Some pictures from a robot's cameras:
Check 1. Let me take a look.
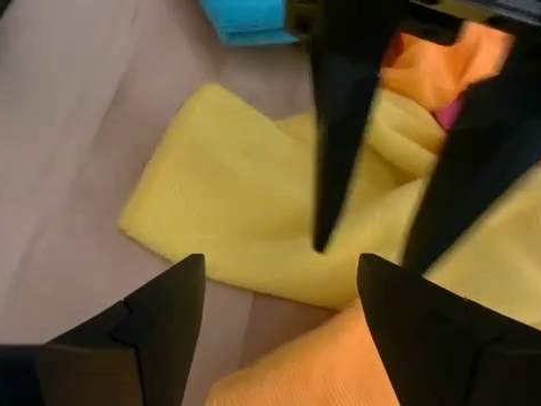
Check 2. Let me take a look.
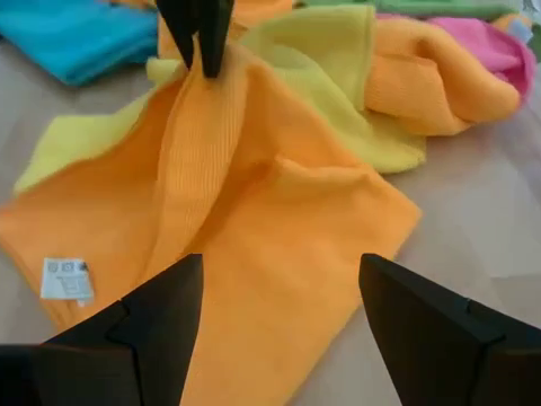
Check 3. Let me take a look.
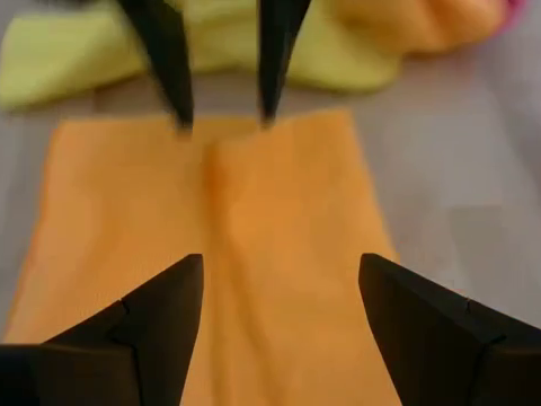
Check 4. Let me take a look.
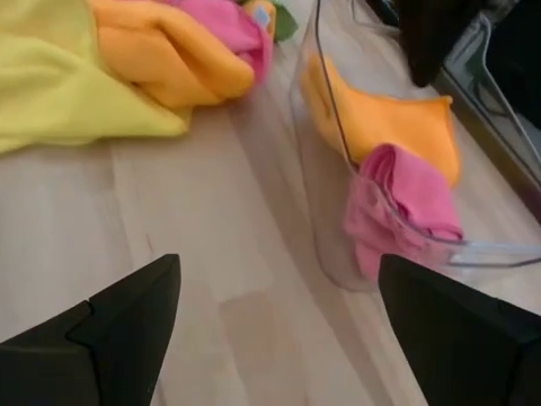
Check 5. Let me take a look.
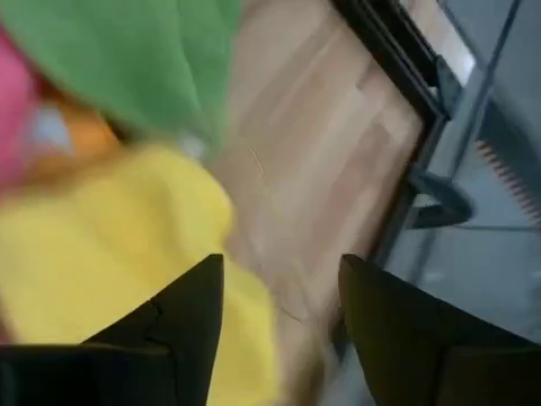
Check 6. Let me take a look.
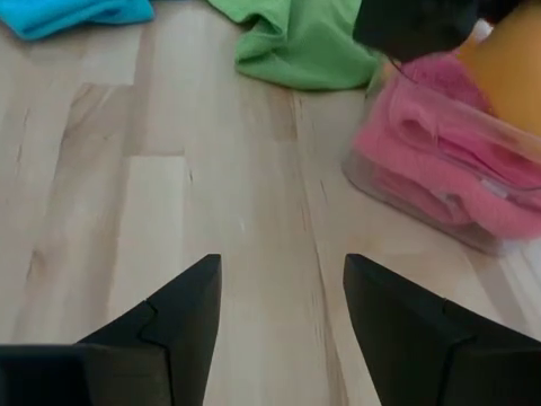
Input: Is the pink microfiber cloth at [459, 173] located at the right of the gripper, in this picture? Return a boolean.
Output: true
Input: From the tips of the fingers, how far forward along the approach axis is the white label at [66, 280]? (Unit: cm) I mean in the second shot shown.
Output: It's 7.5 cm.
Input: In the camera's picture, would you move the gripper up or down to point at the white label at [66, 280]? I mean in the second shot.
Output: It has to go down to point at the white label at [66, 280].
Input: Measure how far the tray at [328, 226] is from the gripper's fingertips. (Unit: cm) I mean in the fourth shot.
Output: Around 21.0 cm, I'd say.
